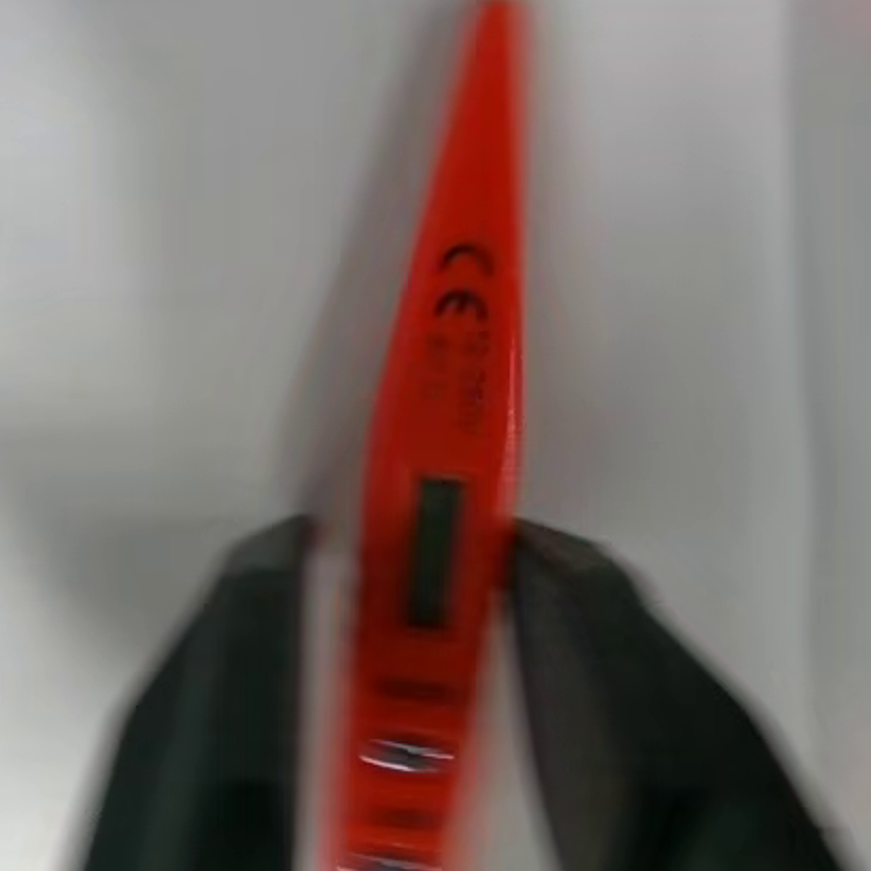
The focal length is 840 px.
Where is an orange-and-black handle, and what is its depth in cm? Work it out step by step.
Pixel: (447, 417)
Edges: (369, 451), (515, 465)
Apparent size = sqrt((515 - 369)^2 + (465 - 451)^2) = 147 px
Real size: about 1.6 cm
Depth = focal length * real size / apparent size = 840 * 1.6 / 147 = 9.1 cm
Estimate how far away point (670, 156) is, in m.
0.087
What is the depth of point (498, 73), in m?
0.083
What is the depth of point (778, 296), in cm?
9.2
